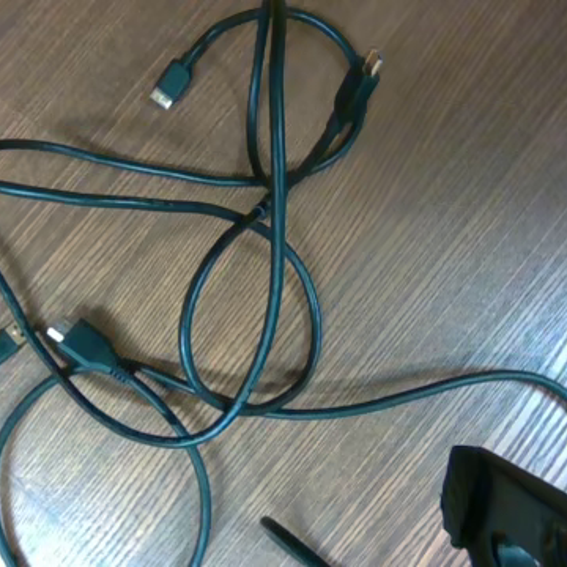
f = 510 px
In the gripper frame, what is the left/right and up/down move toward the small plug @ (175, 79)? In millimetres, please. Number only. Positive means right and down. [-23, -55]
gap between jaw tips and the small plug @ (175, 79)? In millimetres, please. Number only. 259
